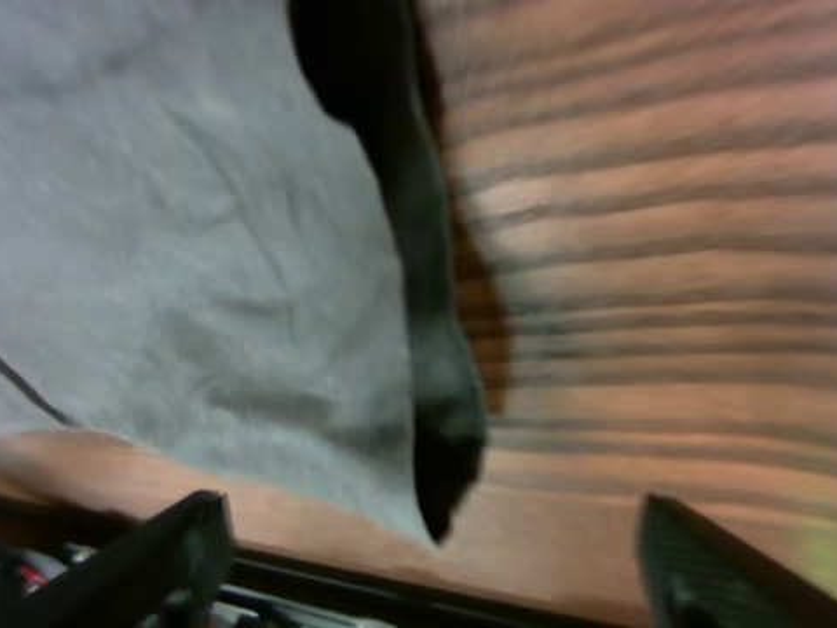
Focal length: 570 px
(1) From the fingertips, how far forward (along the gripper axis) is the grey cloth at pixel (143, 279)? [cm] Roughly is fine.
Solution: 6
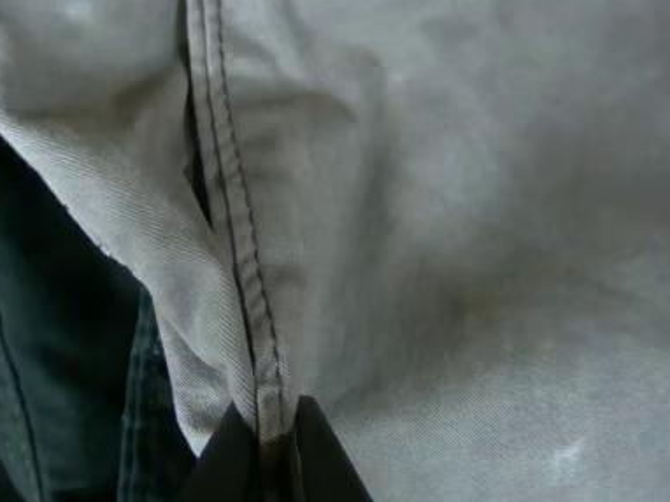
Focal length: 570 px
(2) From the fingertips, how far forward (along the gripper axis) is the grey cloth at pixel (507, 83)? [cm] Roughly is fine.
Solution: 5
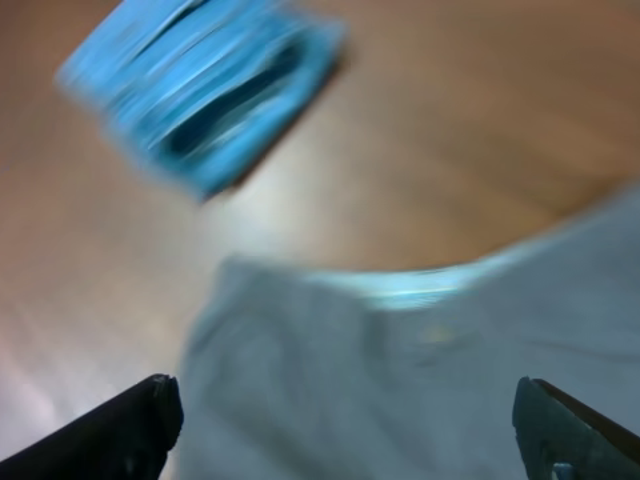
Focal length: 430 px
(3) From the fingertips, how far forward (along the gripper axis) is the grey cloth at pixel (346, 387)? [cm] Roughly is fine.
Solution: 21
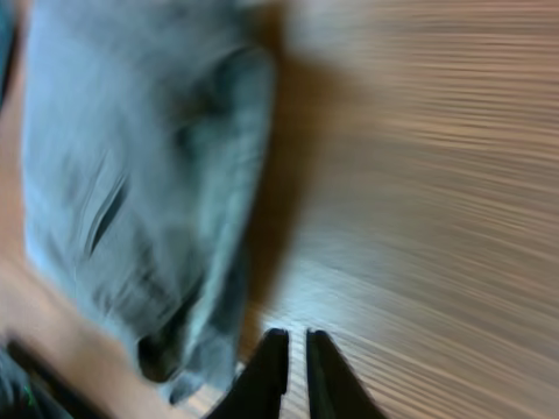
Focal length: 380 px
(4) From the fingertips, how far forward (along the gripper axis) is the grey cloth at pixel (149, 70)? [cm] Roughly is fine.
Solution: 18
